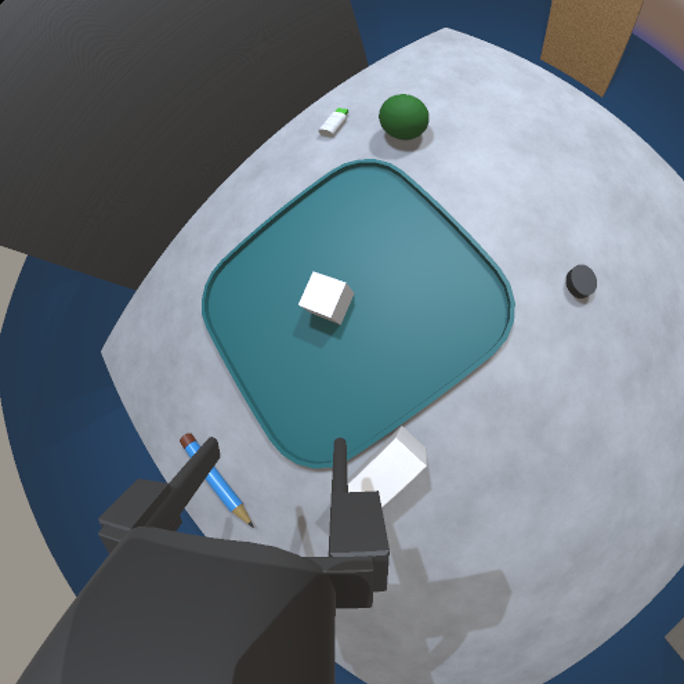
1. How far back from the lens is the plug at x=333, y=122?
31.6 centimeters
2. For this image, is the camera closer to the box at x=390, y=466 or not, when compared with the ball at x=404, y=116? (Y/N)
Y
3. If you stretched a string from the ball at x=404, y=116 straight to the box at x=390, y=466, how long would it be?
32.9 centimeters
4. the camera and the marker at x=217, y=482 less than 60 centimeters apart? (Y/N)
Y
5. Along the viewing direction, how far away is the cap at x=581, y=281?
22.5 centimeters
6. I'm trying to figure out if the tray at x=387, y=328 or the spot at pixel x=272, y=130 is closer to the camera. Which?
the tray at x=387, y=328
